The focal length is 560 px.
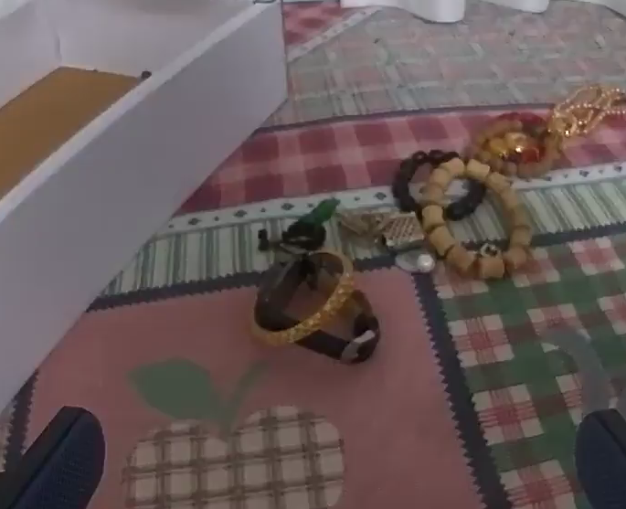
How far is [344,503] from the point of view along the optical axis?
0.789ft

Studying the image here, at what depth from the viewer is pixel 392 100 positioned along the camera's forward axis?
0.478 meters

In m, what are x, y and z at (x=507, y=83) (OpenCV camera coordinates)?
(0.184, -0.163, 0.494)

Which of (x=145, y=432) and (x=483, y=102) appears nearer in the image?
(x=145, y=432)

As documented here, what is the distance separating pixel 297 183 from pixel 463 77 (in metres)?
0.219

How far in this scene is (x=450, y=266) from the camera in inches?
13.37

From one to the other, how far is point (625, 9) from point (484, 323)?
56.9cm

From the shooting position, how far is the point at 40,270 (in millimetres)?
288

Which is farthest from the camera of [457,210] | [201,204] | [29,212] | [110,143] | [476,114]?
[476,114]

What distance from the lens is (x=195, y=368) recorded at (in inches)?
11.82

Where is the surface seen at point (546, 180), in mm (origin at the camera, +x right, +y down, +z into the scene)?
(176, -56, 394)

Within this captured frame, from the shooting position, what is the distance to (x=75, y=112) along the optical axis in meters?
0.502

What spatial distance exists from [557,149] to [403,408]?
255mm

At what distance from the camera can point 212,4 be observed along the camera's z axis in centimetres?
43.8

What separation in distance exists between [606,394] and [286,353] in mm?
178

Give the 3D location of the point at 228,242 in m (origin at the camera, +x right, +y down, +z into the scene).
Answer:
(-0.055, -0.008, 0.367)

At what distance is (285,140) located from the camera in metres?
0.446

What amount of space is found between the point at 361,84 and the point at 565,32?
0.283 metres

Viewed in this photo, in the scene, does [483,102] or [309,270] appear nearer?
[309,270]

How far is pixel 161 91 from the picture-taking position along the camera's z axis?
1.096ft

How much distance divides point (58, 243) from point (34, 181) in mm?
41

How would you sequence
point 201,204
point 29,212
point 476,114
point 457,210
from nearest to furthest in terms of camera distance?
point 29,212 < point 457,210 < point 201,204 < point 476,114

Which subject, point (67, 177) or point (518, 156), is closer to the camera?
point (67, 177)
